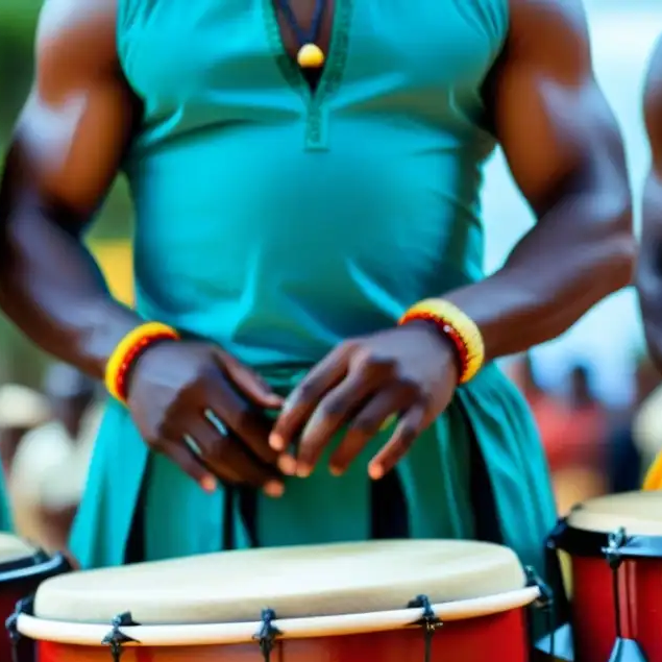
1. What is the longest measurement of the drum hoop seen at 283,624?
1.2 feet
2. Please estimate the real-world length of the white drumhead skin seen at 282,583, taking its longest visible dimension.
1.1 feet
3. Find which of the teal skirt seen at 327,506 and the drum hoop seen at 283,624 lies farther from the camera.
the teal skirt
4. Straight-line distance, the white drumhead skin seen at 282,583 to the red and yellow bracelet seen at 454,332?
1.0 feet
